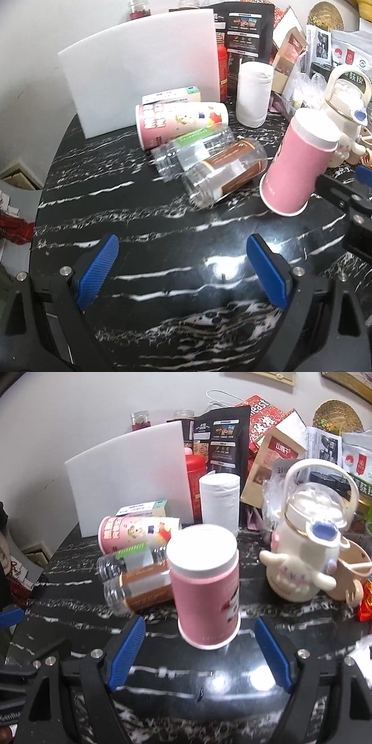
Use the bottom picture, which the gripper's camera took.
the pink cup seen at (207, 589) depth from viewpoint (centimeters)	13.7
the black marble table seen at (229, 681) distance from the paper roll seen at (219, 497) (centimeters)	27.8
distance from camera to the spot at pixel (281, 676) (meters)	0.060
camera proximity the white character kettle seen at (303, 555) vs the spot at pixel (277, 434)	white character kettle seen at (303, 555)
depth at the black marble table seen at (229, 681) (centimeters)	17.0
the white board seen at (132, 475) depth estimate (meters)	0.367
